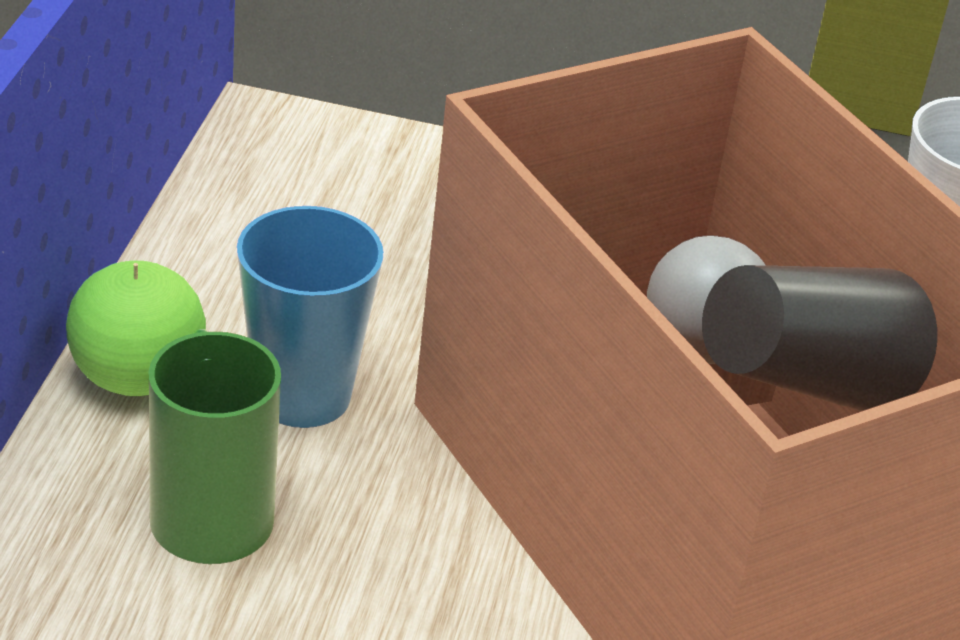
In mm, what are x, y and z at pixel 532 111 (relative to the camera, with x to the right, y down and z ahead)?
(29, -114, 1099)

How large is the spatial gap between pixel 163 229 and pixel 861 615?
54.5 cm

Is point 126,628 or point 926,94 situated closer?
point 126,628

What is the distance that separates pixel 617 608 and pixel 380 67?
210.9 centimetres

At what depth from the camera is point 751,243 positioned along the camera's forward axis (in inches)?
47.17

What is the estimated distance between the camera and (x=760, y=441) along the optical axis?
88.3 cm

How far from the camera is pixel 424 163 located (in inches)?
55.20

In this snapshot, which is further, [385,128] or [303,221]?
[385,128]

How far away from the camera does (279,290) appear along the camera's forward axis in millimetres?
1104

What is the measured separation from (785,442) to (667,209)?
1.137 ft

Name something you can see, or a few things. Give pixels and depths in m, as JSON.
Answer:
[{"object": "cup", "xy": [823, 331], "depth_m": 0.968}]

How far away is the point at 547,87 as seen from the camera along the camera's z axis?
109.4 centimetres

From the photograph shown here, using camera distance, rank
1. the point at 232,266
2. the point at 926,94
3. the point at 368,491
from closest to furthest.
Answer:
1. the point at 368,491
2. the point at 232,266
3. the point at 926,94

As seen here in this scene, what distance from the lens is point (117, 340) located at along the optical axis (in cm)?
114.0

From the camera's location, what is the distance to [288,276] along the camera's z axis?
3.888 ft

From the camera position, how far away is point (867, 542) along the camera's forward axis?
96.3 cm

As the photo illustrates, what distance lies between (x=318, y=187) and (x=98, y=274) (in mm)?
240

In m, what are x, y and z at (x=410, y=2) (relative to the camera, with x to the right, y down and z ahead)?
(-0.111, -0.509, 3.227)
